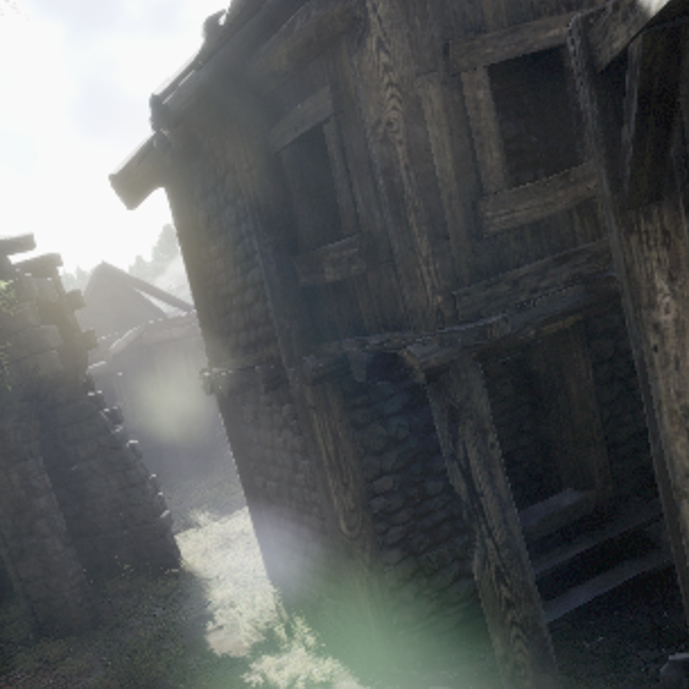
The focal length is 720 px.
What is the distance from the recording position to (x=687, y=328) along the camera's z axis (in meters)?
4.05

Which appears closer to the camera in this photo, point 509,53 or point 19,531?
point 509,53

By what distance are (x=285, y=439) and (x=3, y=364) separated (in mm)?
4886

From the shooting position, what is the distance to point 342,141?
257 inches

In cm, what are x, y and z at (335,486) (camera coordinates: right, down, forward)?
(-12, 157, 783)

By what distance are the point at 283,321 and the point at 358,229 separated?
1.64 m

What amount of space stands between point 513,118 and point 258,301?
5.85 m

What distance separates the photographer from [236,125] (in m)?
7.66

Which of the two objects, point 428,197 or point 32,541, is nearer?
point 428,197

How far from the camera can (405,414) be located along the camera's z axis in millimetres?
8375

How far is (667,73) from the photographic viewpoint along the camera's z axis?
338cm

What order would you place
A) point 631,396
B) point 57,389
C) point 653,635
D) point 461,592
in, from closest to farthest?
point 653,635 → point 461,592 → point 631,396 → point 57,389

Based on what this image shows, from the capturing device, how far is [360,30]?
5960 mm

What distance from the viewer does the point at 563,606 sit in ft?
27.4

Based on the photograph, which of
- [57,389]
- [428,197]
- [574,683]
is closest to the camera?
[428,197]

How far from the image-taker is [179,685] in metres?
8.54

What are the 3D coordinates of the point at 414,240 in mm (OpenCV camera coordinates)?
(479, -746, 5970)

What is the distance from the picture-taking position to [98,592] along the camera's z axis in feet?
44.6

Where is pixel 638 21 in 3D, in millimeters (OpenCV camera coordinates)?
(1038, -1153, 3194)

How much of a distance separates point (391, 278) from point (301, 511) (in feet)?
12.2

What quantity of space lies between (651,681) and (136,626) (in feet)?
25.3

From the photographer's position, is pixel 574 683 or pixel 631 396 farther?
pixel 631 396

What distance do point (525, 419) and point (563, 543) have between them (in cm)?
344
